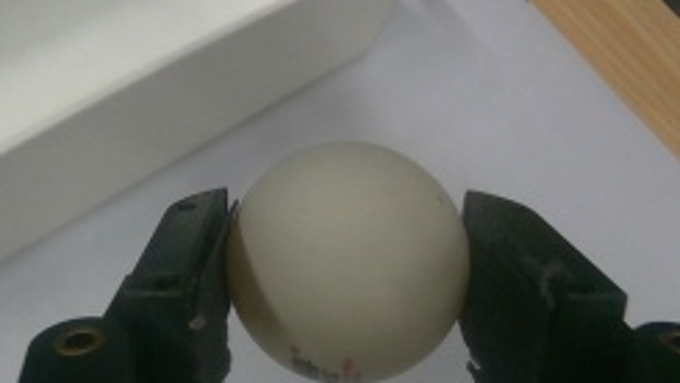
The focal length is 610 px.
Q: camera to the bin at (x=43, y=54) distance pls
Measure in centimetres.
A: Estimated at 28.6 cm.
Q: How far back from the lens is the point at (x=642, y=109)? Measure in centimetres.
A: I'd say 37.6 cm.
Q: What's the camera's distance to the point at (x=653, y=206)? Measure in centimetres.
A: It's roughly 33.0 cm from the lens.
Q: Is the camera more than 60 cm away from the point at (x=612, y=231)? (yes/no)
A: No
